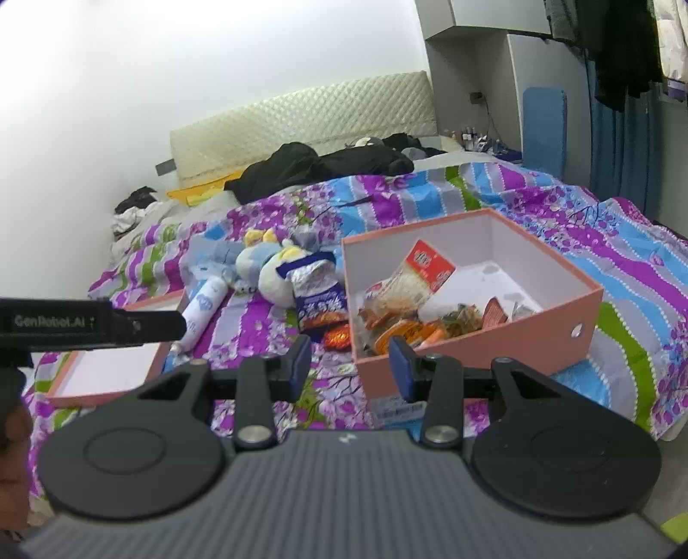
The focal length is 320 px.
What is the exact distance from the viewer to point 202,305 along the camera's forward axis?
62.2 centimetres

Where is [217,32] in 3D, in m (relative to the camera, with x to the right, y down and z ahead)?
(-0.920, -1.636, 1.648)

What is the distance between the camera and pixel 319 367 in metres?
0.473

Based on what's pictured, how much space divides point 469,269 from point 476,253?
39 millimetres

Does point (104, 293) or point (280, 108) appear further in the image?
point (280, 108)

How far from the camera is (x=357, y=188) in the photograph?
89.6 cm

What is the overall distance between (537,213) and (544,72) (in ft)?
4.961

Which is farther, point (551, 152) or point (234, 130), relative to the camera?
point (234, 130)

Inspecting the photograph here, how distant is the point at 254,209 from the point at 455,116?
1790 millimetres

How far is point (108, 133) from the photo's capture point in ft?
5.589

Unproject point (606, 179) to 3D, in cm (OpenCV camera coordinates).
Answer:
(191.8, -64.6, 173.7)

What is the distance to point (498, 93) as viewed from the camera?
1.769 metres

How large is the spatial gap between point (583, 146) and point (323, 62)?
196.9cm

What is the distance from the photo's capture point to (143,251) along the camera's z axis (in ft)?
3.127

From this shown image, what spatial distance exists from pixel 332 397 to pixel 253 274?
346 millimetres

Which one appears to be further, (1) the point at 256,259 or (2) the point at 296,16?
(2) the point at 296,16

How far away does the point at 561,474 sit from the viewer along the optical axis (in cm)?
3.8

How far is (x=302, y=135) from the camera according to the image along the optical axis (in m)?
1.979

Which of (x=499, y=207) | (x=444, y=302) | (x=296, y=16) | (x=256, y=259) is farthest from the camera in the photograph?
(x=296, y=16)

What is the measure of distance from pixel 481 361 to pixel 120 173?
8.375ft

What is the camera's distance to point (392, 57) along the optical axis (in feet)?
6.120

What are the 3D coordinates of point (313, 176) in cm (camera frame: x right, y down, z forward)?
(-12.5, -31.2, 107.6)

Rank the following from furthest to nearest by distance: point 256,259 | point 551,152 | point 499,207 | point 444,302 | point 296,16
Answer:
1. point 296,16
2. point 551,152
3. point 499,207
4. point 256,259
5. point 444,302
